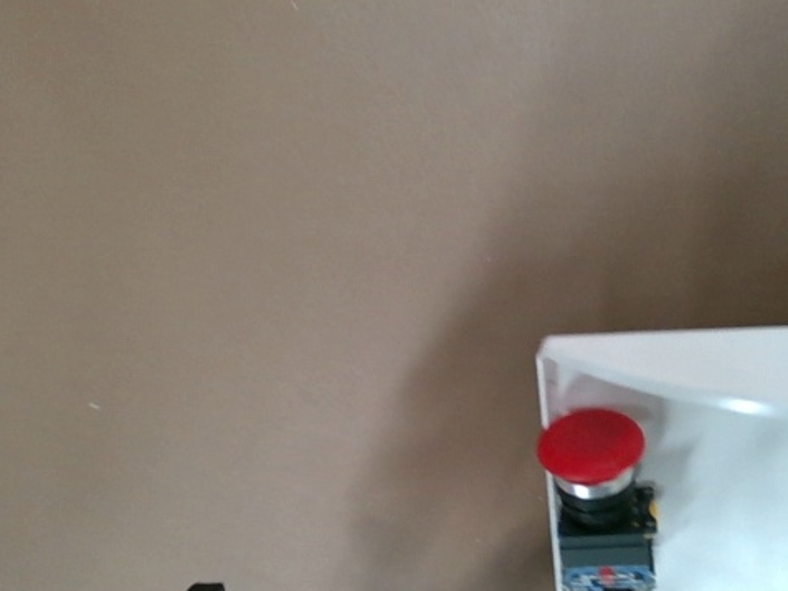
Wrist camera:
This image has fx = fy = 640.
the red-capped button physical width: 4 cm
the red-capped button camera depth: 25 cm
